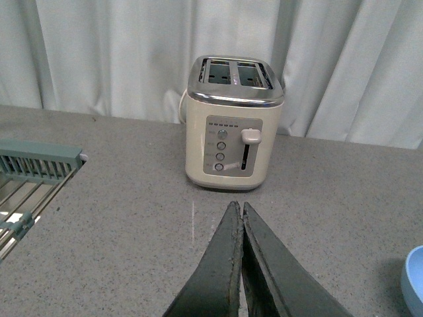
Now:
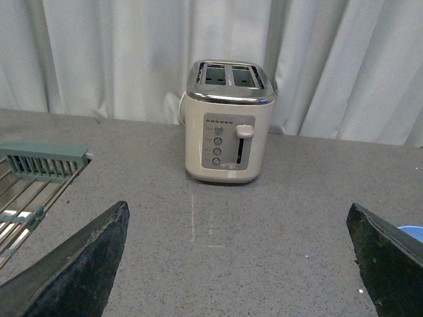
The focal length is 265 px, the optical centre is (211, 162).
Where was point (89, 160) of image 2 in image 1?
[83, 161]
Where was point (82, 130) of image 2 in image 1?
[77, 128]
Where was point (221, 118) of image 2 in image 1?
[226, 121]
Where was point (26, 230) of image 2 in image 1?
[13, 239]
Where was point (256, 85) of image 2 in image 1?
[263, 84]
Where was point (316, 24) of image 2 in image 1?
[329, 18]
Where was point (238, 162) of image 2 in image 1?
[242, 168]
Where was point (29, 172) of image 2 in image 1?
[20, 172]
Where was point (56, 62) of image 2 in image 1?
[49, 55]
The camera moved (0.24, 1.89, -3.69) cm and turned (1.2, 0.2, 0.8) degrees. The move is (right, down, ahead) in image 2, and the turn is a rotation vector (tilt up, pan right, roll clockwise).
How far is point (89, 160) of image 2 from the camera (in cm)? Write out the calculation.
In image 1: (83, 161)
Lens distortion: small
Corrected for the turn = (83, 161) rotated by (-1.2, -0.2, -0.8) degrees = (82, 168)
Parallax in y = 168 − 160 = 8 px, too small to triangulate
Estimated depth ≈ 60.0 cm
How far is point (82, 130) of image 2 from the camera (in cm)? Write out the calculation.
In image 1: (77, 128)
Lens distortion: small
Corrected for the turn = (77, 128) rotated by (-1.2, -0.2, -0.8) degrees = (76, 135)
Parallax in x = 76 − 82 = -6 px, too small to triangulate
Estimated depth ≈ 68.9 cm
